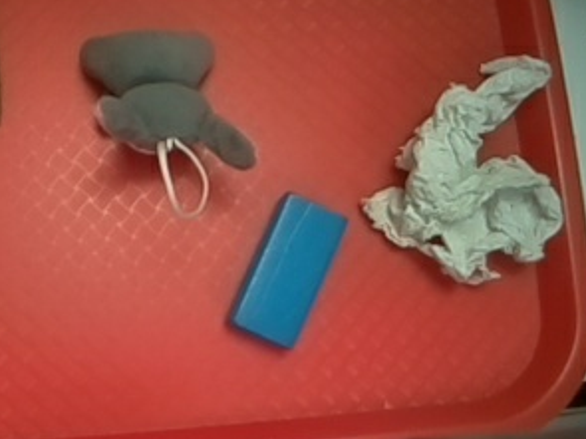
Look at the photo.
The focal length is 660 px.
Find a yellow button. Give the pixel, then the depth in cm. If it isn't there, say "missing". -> missing
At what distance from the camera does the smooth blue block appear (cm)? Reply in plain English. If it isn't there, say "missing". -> Close to 27.7 cm.
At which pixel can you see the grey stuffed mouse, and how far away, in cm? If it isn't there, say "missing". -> (161,100), 25.4 cm
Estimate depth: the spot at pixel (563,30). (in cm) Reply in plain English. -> Its depth is about 33.8 cm.
